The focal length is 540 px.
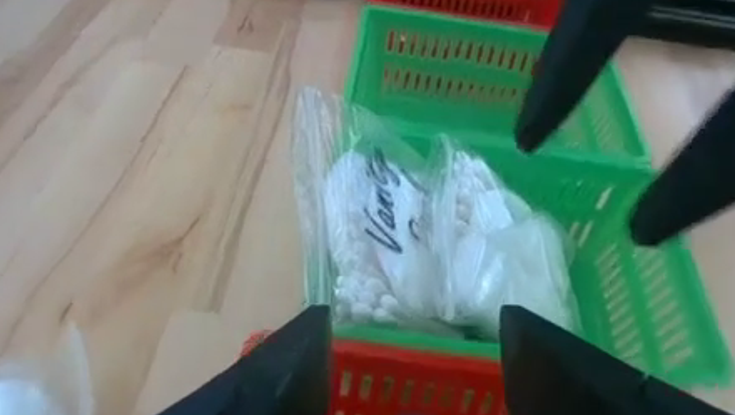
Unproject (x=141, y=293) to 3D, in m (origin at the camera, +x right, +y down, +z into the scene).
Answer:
(-0.103, 0.039, 0.245)

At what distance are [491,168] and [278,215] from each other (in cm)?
11.2

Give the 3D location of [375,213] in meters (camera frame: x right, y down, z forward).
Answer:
(0.003, 0.002, 0.194)

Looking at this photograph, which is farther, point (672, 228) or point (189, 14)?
point (189, 14)

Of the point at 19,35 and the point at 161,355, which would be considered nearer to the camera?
the point at 161,355

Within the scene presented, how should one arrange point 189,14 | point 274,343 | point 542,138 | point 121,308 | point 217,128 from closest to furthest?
1. point 274,343
2. point 542,138
3. point 121,308
4. point 217,128
5. point 189,14

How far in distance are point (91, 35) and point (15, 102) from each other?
0.265 ft

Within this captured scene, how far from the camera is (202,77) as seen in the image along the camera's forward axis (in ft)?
1.19

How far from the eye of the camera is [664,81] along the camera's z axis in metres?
0.42

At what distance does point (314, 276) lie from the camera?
17.9 cm

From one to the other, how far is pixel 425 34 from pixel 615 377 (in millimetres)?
294

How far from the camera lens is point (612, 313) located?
0.25 meters

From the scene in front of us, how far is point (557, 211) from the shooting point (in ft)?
0.90

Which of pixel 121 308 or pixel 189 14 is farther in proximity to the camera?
pixel 189 14

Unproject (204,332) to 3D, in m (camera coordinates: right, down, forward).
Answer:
(-0.071, 0.055, 0.235)

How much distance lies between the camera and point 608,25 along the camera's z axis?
115 mm

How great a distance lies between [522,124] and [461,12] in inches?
13.29

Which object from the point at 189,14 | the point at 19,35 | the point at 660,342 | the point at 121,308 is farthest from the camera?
the point at 189,14

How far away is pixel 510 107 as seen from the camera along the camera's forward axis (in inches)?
14.07

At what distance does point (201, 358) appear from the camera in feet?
0.74

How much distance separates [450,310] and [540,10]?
319mm

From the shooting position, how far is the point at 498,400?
0.598ft
